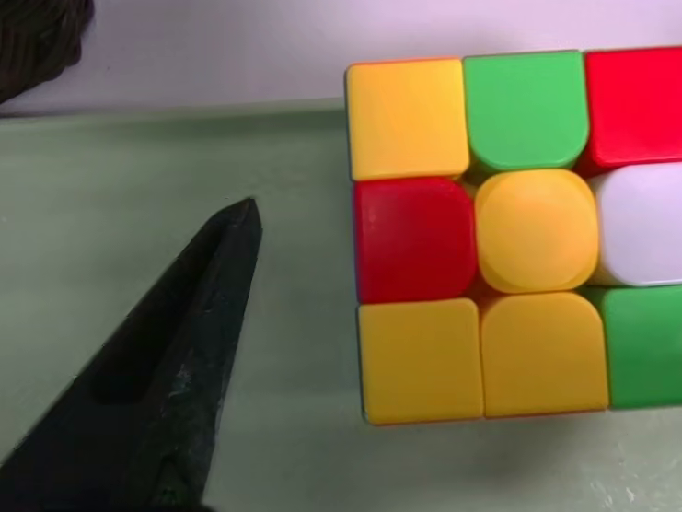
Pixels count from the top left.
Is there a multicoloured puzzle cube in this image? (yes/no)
yes

